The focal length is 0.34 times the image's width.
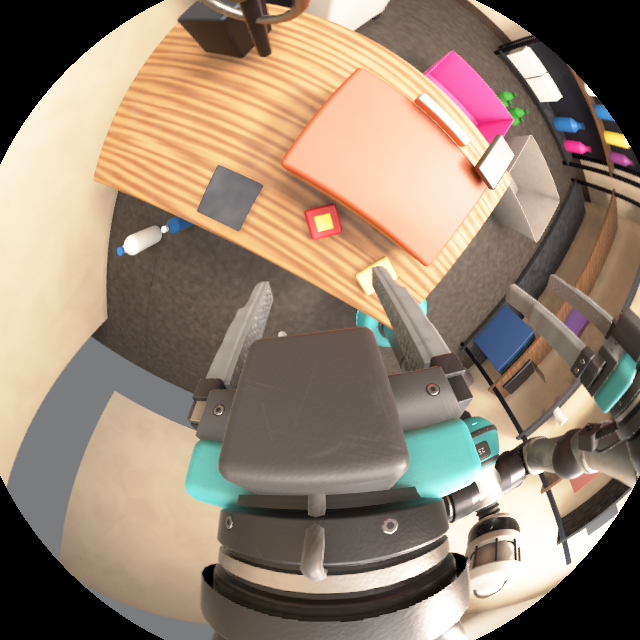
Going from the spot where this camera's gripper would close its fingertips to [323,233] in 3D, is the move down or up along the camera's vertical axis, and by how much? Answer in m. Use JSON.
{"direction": "up", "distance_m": 0.130}

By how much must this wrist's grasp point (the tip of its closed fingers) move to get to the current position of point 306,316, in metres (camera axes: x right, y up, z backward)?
(-0.087, -0.007, -1.204)

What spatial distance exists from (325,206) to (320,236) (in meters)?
0.057

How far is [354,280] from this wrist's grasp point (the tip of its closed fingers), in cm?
29.3

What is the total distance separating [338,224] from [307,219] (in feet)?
0.187

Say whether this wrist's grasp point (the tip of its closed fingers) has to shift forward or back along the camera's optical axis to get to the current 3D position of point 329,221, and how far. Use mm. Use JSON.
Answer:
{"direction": "forward", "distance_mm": 190}

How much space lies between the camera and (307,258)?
1.347 feet

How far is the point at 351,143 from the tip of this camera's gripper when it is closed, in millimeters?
206

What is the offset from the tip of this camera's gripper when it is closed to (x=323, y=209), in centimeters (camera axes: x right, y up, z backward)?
(0.5, 16.7, -18.0)

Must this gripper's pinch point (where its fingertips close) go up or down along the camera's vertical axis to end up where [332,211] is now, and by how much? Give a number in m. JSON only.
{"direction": "up", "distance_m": 0.165}

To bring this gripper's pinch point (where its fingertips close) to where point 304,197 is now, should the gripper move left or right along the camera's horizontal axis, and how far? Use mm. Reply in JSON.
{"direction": "left", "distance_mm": 29}

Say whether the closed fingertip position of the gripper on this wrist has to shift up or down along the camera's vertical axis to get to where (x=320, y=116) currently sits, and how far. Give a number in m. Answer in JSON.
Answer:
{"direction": "up", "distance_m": 0.228}

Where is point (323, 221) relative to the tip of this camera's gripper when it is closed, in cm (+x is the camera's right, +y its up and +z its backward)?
(0.5, 14.7, -18.9)

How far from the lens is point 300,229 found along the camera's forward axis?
377mm

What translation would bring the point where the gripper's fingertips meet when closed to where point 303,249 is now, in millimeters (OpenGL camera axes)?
(-33, 107, -234)

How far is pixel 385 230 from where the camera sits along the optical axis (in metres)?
0.282

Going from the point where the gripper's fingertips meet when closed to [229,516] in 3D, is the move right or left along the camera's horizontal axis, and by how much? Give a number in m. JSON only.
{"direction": "left", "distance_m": 0.020}

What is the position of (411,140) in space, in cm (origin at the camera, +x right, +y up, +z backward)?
(12.6, 24.6, -20.2)

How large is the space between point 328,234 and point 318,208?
5.2 cm

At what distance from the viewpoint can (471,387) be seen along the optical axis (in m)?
1.755
